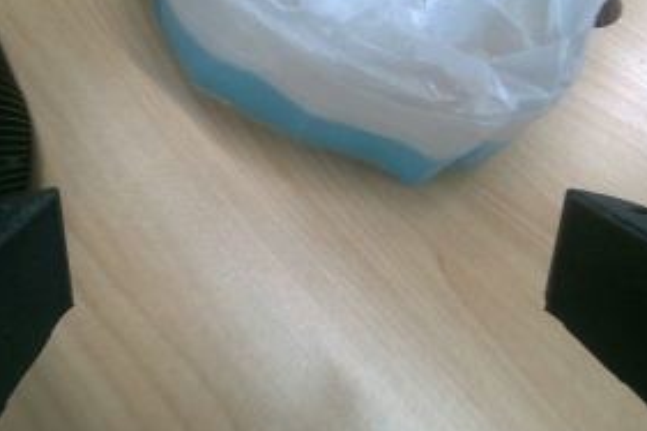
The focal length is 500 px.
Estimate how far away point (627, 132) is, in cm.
23.4
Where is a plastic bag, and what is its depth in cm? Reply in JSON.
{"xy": [415, 63], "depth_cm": 16.9}
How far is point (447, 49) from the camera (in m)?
0.176
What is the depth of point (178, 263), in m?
0.189
